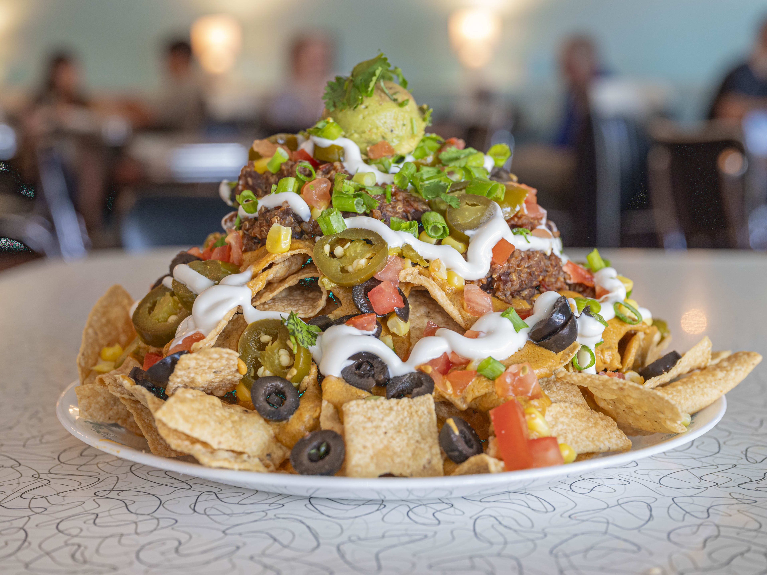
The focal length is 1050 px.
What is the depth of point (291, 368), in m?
0.431
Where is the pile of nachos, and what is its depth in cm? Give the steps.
Pixel: (389, 316)
Edges: (99, 302), (757, 357)
Apparent span = sqrt((757 - 99)**2 + (357 - 302)**2) = 660 px
Real span ~ 28.0 cm
Depth = focal length * real span / apparent span = 1050 * 28.0 / 660 = 44.5 cm
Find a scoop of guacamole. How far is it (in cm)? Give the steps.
Pixel: (383, 119)
Edges: (322, 116), (425, 121)
Apparent span = sqrt((425 - 322)**2 + (121 - 116)**2) = 103 px
Real span ~ 4.8 cm
Depth = focal length * real span / apparent span = 1050 * 4.8 / 103 = 48.9 cm
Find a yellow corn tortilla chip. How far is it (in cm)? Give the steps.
Pixel: (220, 427)
Edges: (163, 404), (287, 453)
Apparent span = sqrt((287 - 163)**2 + (453 - 404)**2) = 133 px
Real span ~ 5.0 cm
Depth = focal length * real span / apparent span = 1050 * 5.0 / 133 = 39.5 cm
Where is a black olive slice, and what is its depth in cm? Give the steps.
Pixel: (318, 453)
Edges: (290, 463), (344, 445)
Apparent span = sqrt((344 - 290)**2 + (463 - 445)**2) = 57 px
Real span ~ 2.1 cm
Depth = focal length * real span / apparent span = 1050 * 2.1 / 57 = 38.7 cm
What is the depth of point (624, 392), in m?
0.425
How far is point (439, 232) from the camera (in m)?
0.463
